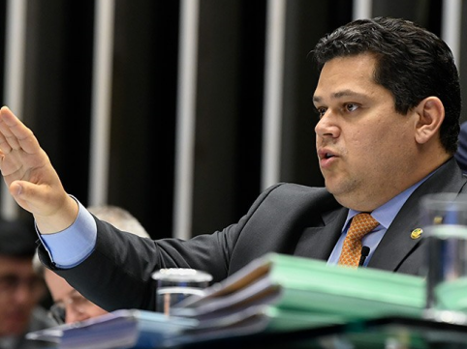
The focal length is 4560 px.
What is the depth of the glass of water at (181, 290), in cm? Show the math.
Edge pixels: (151, 277), (212, 277)
Real size ~ 7.3 cm
Size in pixels = 212 - 151 = 61 px
Distance from the camera = focal length * real size / size in pixels = 4560 * 7.3 / 61 = 545.7 cm
